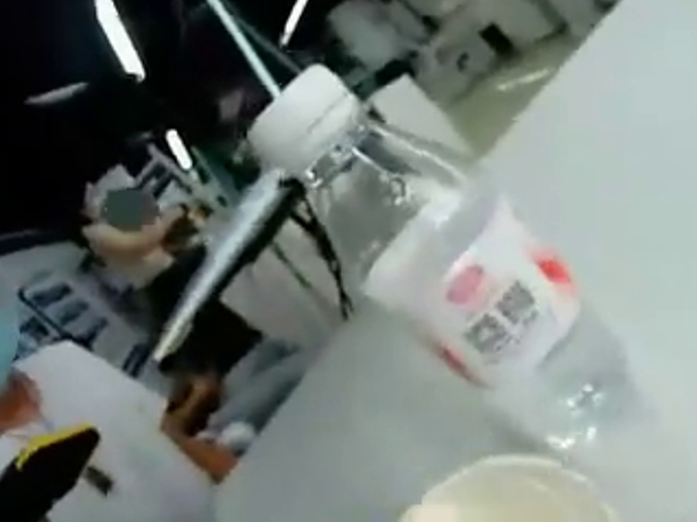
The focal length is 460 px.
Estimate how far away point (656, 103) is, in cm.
29.2
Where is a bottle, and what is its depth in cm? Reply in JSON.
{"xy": [431, 245], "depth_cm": 12.8}
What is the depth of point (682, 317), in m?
0.180
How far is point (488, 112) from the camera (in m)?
3.003
